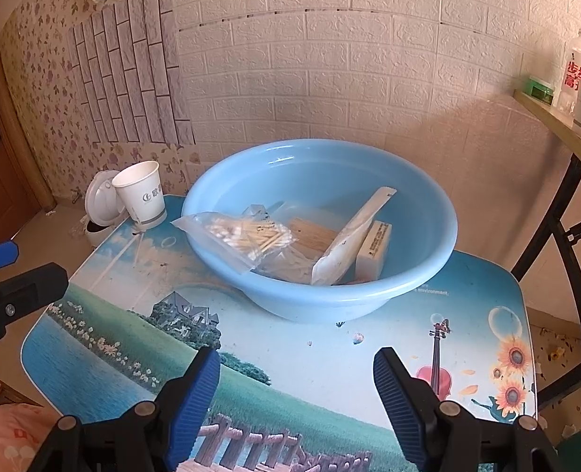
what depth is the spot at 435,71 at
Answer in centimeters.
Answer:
50.9 cm.
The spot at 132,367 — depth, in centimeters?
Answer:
Roughly 22.6 cm.
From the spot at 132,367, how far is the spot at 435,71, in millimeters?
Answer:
About 742 mm.
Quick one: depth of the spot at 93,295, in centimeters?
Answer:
The spot at 93,295 sits about 29.9 cm away.
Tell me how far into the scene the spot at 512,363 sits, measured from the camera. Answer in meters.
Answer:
I'd estimate 0.207 m.
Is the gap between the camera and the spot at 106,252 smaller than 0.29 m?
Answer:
nope
